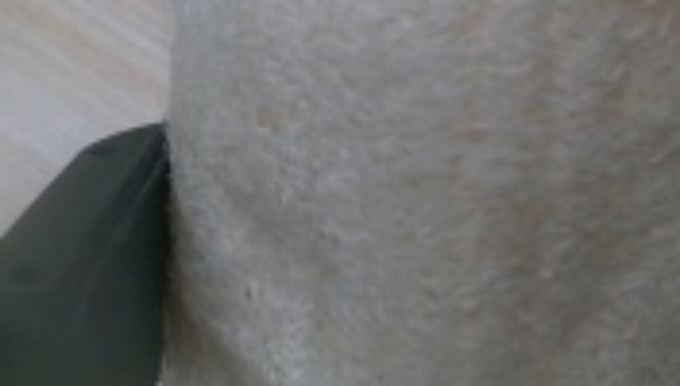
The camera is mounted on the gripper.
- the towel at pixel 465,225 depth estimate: 2.7 inches
